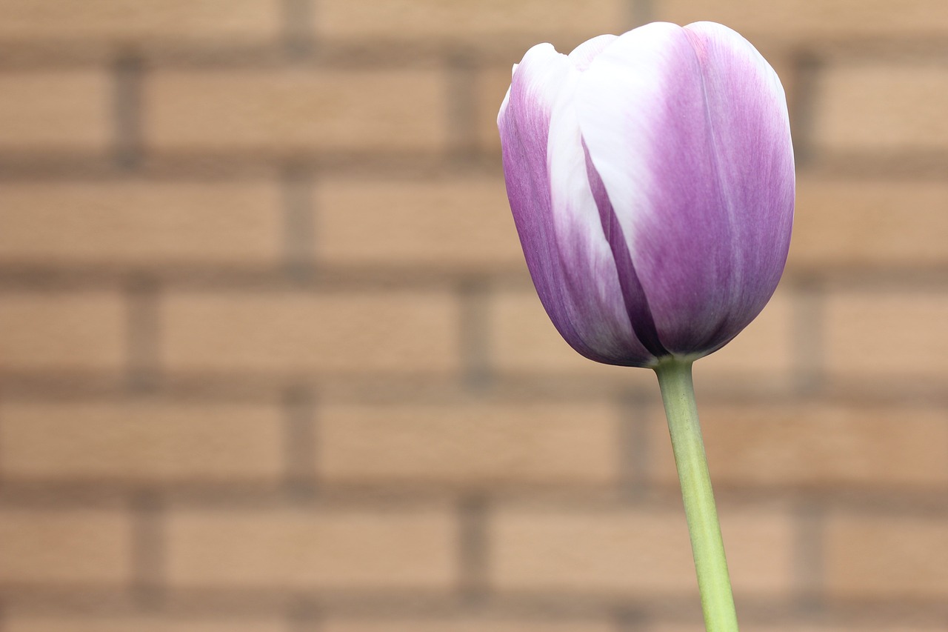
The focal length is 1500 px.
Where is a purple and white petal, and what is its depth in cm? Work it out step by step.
Pixel: (683, 174)
Endpoints: (660, 23), (708, 350)
Size in the image = √((708 − 660)² + (350 − 23)²) = 331 px
Actual size ≈ 6.2 cm
Depth = focal length × actual size / size in the image = 1500 × 6.2 / 331 = 28.1 cm
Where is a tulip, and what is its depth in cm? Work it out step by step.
Pixel: (652, 187)
Endpoints: (640, 27), (657, 361)
Size in the image = √((657 − 640)² + (361 − 27)²) = 334 px
Actual size ≈ 6.3 cm
Depth = focal length × actual size / size in the image = 1500 × 6.3 / 334 = 28.3 cm
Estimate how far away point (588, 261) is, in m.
0.282
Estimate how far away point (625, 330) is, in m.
0.282
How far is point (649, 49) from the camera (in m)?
0.286
